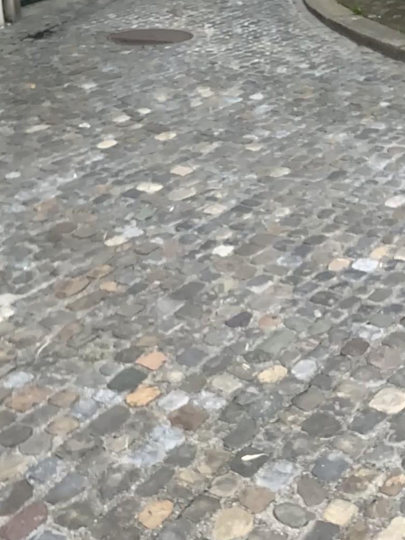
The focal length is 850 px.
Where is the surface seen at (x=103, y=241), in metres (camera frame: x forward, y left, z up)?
(3.43, 0.40, 0.11)

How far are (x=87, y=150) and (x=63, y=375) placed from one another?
84.8 inches

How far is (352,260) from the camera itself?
10.6ft

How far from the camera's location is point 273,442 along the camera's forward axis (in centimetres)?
224

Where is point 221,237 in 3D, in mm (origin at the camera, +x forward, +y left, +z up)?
(3442, -80, 133)

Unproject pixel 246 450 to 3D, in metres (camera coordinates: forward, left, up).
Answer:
(2.21, -0.11, -0.48)

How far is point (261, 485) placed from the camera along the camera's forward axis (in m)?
2.09

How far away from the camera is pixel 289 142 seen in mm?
4525

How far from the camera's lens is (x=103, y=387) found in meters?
2.48

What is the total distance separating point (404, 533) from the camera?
75.4 inches

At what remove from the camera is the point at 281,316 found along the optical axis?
2.85 meters

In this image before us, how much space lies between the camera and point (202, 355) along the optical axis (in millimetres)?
2629

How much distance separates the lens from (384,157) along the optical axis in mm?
4265
